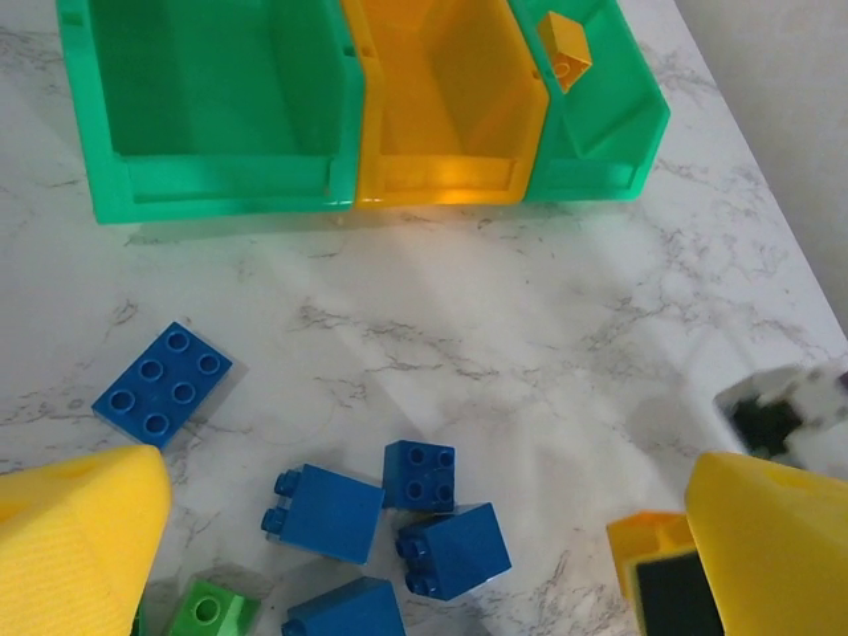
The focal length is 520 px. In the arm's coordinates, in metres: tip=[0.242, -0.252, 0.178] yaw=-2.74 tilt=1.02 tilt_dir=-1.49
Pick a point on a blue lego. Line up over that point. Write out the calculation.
Blue lego: pixel (331, 517)
Where the gripper would land: (259, 516)
Offset right in the image ≈ 0.026 m
Offset up in the image ≈ 0.000 m
Image right, in the arm's axes = (cos(yaw), sin(yaw)) = (cos(-2.74), sin(-2.74)) = (-0.920, -0.391)
Image up, in the arm's axes = (-sin(yaw), cos(yaw)) = (0.391, -0.920)
Move = offset right · image right + offset up · image up = 0.026 · (-0.920, -0.391) + 0.000 · (0.391, -0.920) = (-0.024, -0.010) m
Goal = tip + move = (0.242, -0.252) + (-0.024, -0.010) = (0.218, -0.262) m
Distance to move = √((-0.024)² + (-0.010)²) = 0.026 m
Already lined up (within 0.02 m)? 0.026 ≥ 0.02, so no
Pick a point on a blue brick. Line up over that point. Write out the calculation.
Blue brick: pixel (163, 387)
Where the gripper would land: (259, 516)
Offset right in the image ≈ -0.048 m
Offset up in the image ≈ 0.048 m
Image right, in the arm's axes = (cos(yaw), sin(yaw)) = (cos(-2.74), sin(-2.74)) = (-0.920, -0.391)
Image up, in the arm's axes = (-sin(yaw), cos(yaw)) = (0.391, -0.920)
Move = offset right · image right + offset up · image up = -0.048 · (-0.920, -0.391) + 0.048 · (0.391, -0.920) = (0.063, -0.025) m
Goal = tip + move = (0.242, -0.252) + (0.063, -0.025) = (0.305, -0.277) m
Distance to move = √(0.063² + (-0.025)²) = 0.068 m
Already lined up (within 0.02 m)? 0.068 ≥ 0.02, so no
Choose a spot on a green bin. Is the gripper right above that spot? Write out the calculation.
Green bin: pixel (219, 106)
Where the gripper would land: (259, 516)
Offset right in the image ≈ -0.053 m
Offset up in the image ≈ 0.217 m
Image right, in the arm's axes = (cos(yaw), sin(yaw)) = (cos(-2.74), sin(-2.74)) = (-0.920, -0.391)
Image up, in the arm's axes = (-sin(yaw), cos(yaw)) = (0.391, -0.920)
Move = offset right · image right + offset up · image up = -0.053 · (-0.920, -0.391) + 0.217 · (0.391, -0.920) = (0.134, -0.179) m
Goal = tip + move = (0.242, -0.252) + (0.134, -0.179) = (0.376, -0.431) m
Distance to move = √(0.134² + (-0.179)²) = 0.224 m
Lined up (within 0.02 m)? 0.224 ≥ 0.02, so no
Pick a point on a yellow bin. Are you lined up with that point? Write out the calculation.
Yellow bin: pixel (455, 89)
Where the gripper would land: (259, 516)
Offset right in the image ≈ 0.092 m
Offset up in the image ≈ 0.287 m
Image right, in the arm's axes = (cos(yaw), sin(yaw)) = (cos(-2.74), sin(-2.74)) = (-0.920, -0.391)
Image up, in the arm's axes = (-sin(yaw), cos(yaw)) = (0.391, -0.920)
Move = offset right · image right + offset up · image up = 0.092 · (-0.920, -0.391) + 0.287 · (0.391, -0.920) = (0.028, -0.300) m
Goal = tip + move = (0.242, -0.252) + (0.028, -0.300) = (0.270, -0.552) m
Distance to move = √(0.028² + (-0.300)²) = 0.301 m
Lined up (within 0.02 m)? 0.301 ≥ 0.02, so no
